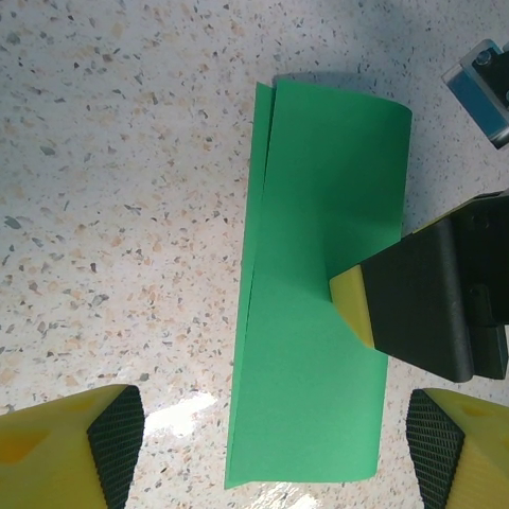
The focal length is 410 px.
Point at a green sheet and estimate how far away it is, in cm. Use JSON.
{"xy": [329, 154], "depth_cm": 20.0}
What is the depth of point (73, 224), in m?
0.144
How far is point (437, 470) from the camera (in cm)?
7.9
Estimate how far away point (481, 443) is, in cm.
6.5
